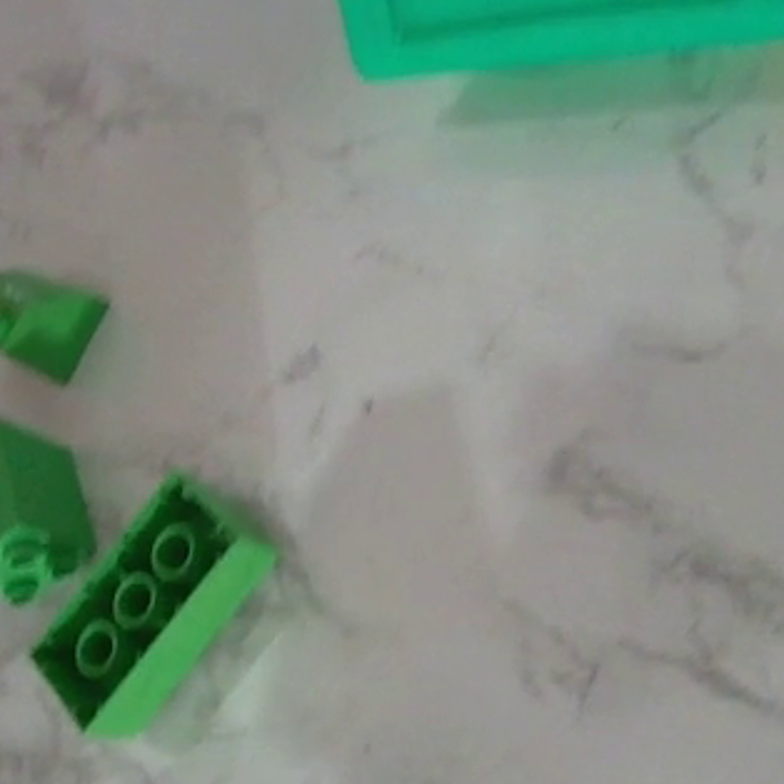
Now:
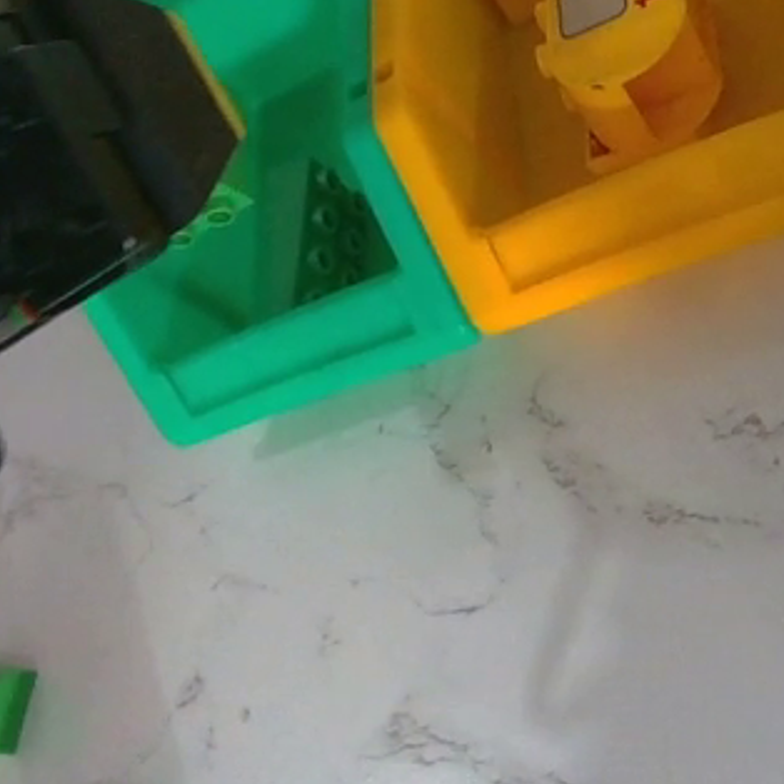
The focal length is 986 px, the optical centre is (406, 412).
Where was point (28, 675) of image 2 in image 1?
[99, 304]
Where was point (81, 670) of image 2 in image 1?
[166, 313]
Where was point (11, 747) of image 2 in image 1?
[66, 376]
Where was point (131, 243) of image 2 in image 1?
moved
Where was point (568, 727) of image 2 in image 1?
out of view
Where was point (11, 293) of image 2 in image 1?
moved
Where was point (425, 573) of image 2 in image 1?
[640, 301]
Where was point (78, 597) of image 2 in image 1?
[177, 233]
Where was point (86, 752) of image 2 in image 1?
[157, 403]
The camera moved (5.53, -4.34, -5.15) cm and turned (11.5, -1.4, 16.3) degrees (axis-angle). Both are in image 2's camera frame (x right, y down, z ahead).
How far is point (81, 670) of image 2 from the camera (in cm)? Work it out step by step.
In image 1: (166, 313)
Lens distortion: small
Without the rotation = (166, 313) rotated by (-11.5, 1.4, -16.3) degrees = (200, 577)
Disparity in x = 200 − 81 = 119 px
Pixels from centre = 200 − 406 = -206 px
Depth = (focal length × move right − pixels from centre × move ahead) / disparity = (986 × 5.53 − (-206) × (-5.15)) / 119 = (5452.58 − 1060.9) / 119 = 4391.68 / 119 = 36.9 cm
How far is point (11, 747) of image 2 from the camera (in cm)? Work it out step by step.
In image 1: (66, 376)
Lens distortion: small
Without the rotation = (66, 376) rotated by (-11.5, 1.4, -16.3) degrees = (117, 668)
Disparity in x = 117 − 11 = 106 px
Pixels from centre = 117 − 406 = -289 px
Depth = (focal length × move right − pixels from centre × move ahead) / disparity = (986 × 5.53 − (-289) × (-5.15)) / 106 = (5452.58 − 1488.35) / 106 = 3964.23 / 106 = 37.4 cm
